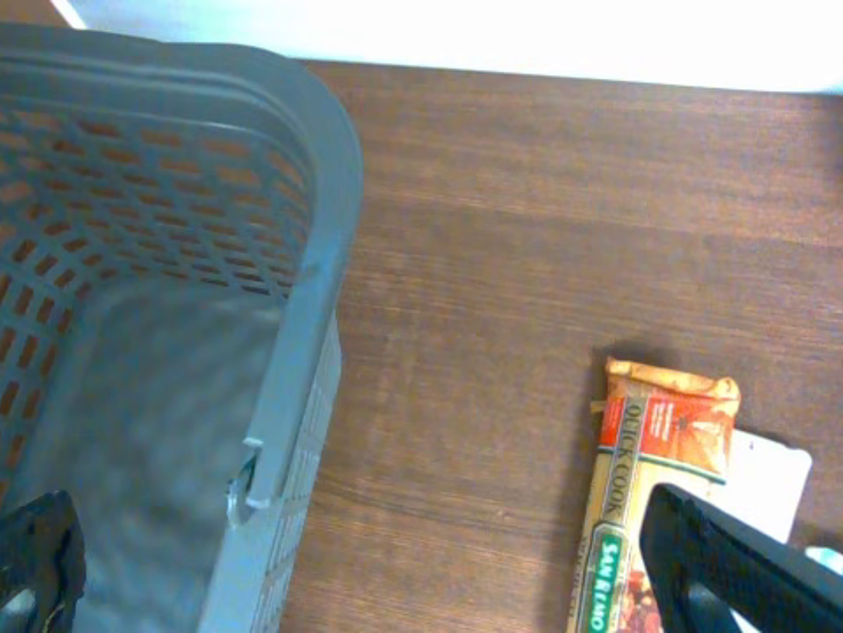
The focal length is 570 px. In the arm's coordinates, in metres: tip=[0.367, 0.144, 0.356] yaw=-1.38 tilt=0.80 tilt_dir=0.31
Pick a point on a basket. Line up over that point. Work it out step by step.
Basket: at (79, 190)
Where the gripper would land: (422, 515)
Gap right in the image ≈ -0.211 m
Gap up in the image ≈ 0.199 m
Image right, in the arm's axes = (cos(yaw), sin(yaw)) = (cos(-1.38), sin(-1.38)) = (0.190, -0.982)
Image up, in the arm's axes = (-sin(yaw), cos(yaw)) = (0.982, 0.190)
Move = gap right · image right + gap up · image up = -0.211 · (0.190, -0.982) + 0.199 · (0.982, 0.190) = (0.155, 0.245) m
New position = tip + move = (0.367, 0.144) + (0.155, 0.245) = (0.522, 0.389) m
Distance to move = √(0.155² + 0.245²) = 0.290 m
Lined up before the move (within 0.02 m)? 0.290 ≥ 0.02, so no
